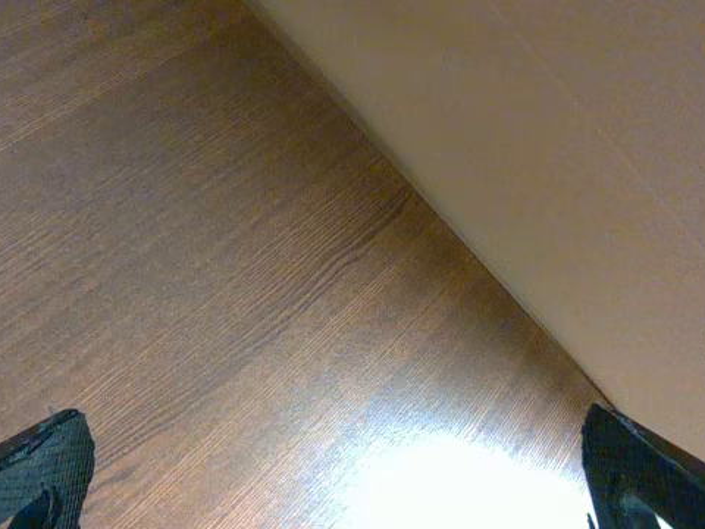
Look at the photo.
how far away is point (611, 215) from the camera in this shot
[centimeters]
40.9 centimeters
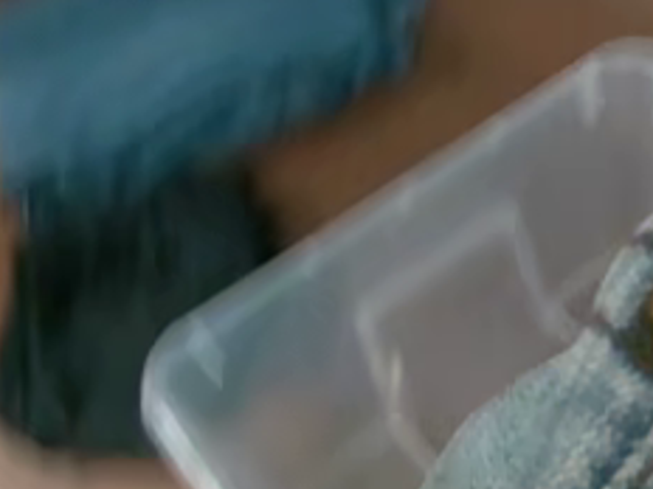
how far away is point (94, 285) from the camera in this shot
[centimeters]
56.9 centimeters
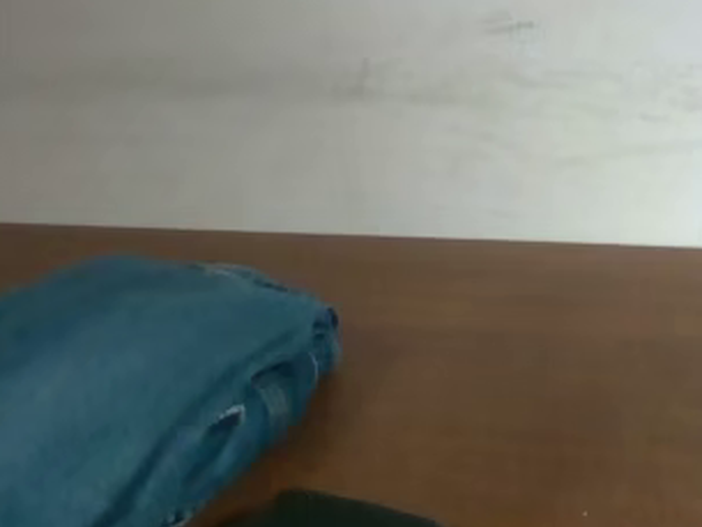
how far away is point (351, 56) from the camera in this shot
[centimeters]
59.1 centimeters
